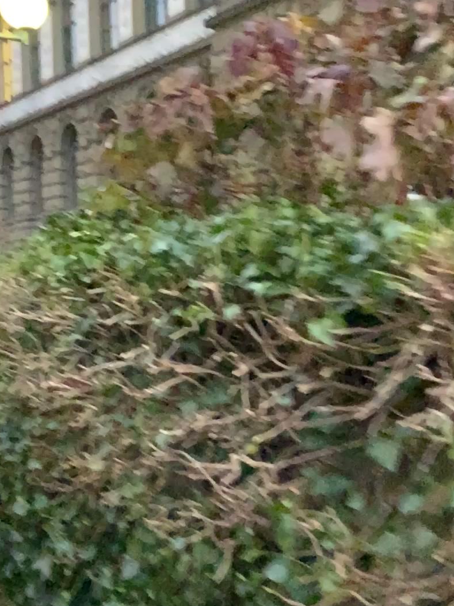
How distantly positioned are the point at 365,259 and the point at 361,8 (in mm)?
1776

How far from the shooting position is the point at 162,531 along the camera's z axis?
2.48 metres

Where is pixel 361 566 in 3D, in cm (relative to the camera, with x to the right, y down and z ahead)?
(30, 59, 207)

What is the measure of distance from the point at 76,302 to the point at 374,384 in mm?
1470

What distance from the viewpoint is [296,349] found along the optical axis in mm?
2348

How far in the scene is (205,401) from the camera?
2.53m

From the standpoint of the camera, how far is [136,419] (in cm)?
271

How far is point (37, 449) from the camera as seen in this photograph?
10.2ft

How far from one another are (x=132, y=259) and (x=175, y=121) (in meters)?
0.65

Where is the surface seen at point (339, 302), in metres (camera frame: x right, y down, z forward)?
(0.24, 0.00, 1.96)

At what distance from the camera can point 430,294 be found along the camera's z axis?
5.98 ft

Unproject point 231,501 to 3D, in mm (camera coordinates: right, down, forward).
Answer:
(10, 446, 2058)

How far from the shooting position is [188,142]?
11.3 ft

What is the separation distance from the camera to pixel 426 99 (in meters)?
2.83

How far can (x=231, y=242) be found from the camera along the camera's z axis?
2.52m
